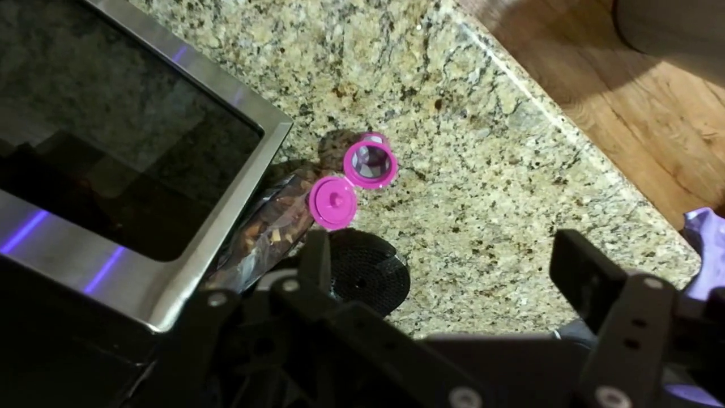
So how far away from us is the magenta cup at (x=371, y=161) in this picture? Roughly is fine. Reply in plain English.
From where the picture was taken, the magenta cup at (x=371, y=161) is about 45 cm away.
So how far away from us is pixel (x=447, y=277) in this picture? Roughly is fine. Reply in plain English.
From where the picture was taken, pixel (x=447, y=277) is about 56 cm away.
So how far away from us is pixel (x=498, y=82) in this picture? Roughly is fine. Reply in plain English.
From where the picture was taken, pixel (x=498, y=82) is about 41 cm away.
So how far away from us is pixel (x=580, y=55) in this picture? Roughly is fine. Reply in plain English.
From where the picture was taken, pixel (x=580, y=55) is about 122 cm away.
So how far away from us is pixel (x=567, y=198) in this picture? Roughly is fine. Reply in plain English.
From where the picture was taken, pixel (x=567, y=198) is about 47 cm away.
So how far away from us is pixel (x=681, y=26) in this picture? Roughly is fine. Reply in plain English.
From where the picture was taken, pixel (x=681, y=26) is about 92 cm away.
